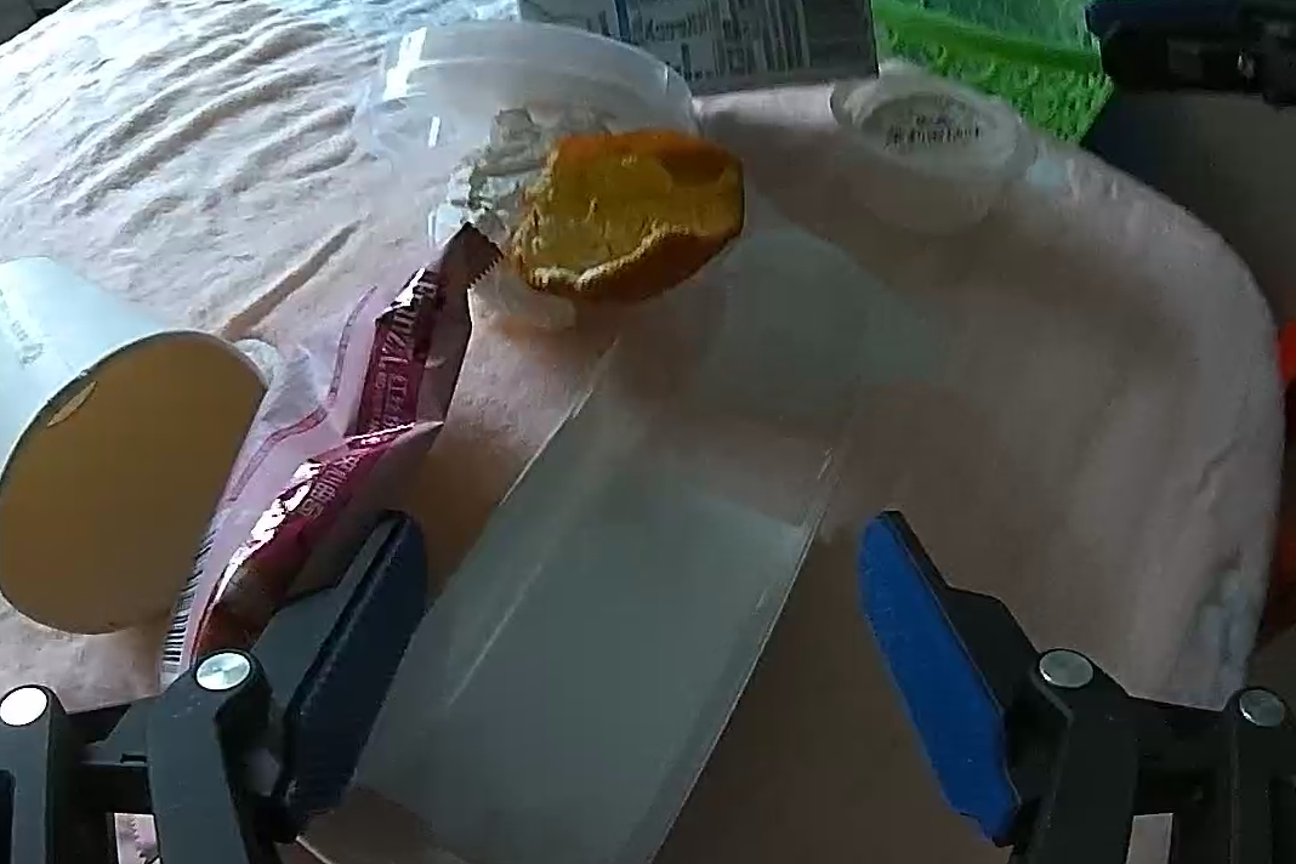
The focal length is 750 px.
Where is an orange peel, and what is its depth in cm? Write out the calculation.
Position in the image: (629, 215)
Edge pixels: (521, 220), (743, 212)
Span in the image = √((743 − 521)² + (220 − 212)²) = 222 px
Real span ≈ 4.6 cm
Depth = focal length × real span / span in the image = 750 × 4.6 / 222 = 15.5 cm
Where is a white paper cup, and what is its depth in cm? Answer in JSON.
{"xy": [103, 424], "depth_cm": 11.4}
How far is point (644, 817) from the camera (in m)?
0.125
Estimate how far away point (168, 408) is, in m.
0.128
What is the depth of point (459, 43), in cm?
15.5
